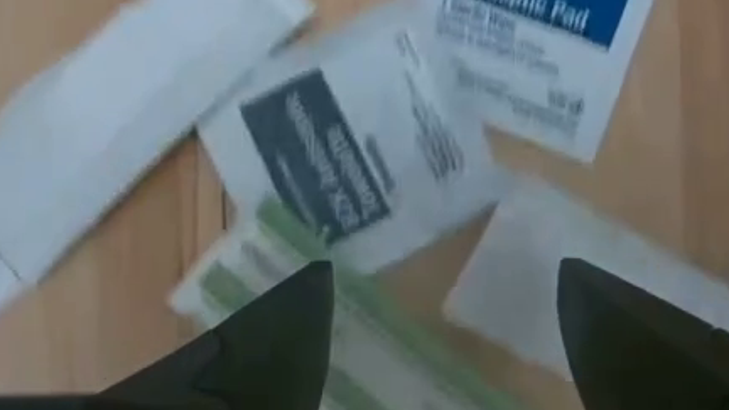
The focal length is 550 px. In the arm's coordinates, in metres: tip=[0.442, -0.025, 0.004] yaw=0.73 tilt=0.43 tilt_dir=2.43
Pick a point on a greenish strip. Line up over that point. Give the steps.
Greenish strip: at (372, 373)
Where the gripper would land: (449, 276)
Gap right in the picture ~ -0.017 m
Gap up in the picture ~ -0.020 m
Picture right, in the arm's axes = (cos(yaw), sin(yaw)) = (cos(0.73), sin(0.73)) = (0.745, 0.667)
Picture up, in the arm's axes = (-sin(yaw), cos(yaw)) = (-0.667, 0.745)
Move = gap right * picture right + gap up * picture up = -0.017 * (0.745, 0.667) + (-0.020) * (-0.667, 0.745) = (0.001, -0.026) m
Goal = tip + move = (0.442, -0.025) + (0.001, -0.026) = (0.443, -0.051) m
Length of the move = sqrt(0.001**2 + (-0.026)**2) = 0.026 m
Lined up before moving (within 0.02 m)? 0.026 >= 0.02, so no
